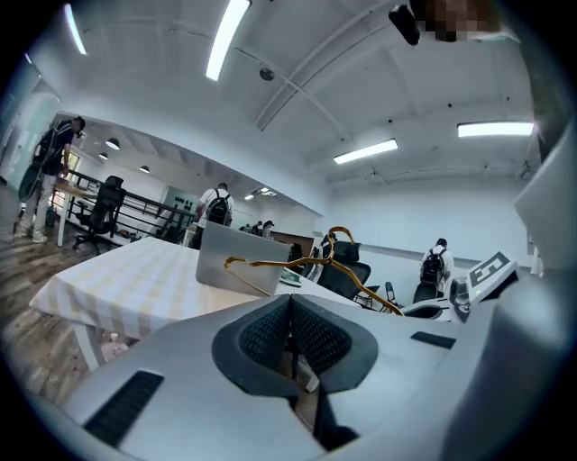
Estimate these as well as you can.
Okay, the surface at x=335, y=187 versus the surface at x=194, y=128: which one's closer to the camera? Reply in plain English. The surface at x=194, y=128 is nearer.
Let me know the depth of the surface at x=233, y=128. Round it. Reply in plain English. 9 ft.
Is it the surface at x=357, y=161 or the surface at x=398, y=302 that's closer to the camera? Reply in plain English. The surface at x=398, y=302 sits closer.
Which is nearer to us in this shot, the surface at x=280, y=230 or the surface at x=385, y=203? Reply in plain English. Closer: the surface at x=385, y=203
